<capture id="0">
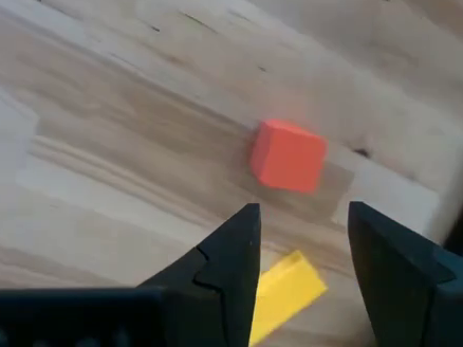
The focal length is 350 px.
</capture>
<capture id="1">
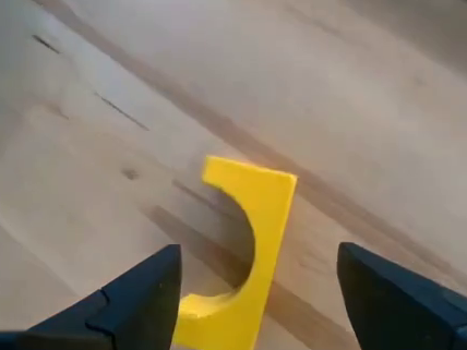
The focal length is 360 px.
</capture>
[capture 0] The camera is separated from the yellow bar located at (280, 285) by 205 millimeters.
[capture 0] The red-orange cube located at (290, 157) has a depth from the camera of 172 millimeters.
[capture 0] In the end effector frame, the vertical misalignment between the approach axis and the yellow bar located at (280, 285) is 88 millimeters down.
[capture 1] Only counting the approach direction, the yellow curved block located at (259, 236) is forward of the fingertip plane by 5 millimeters.
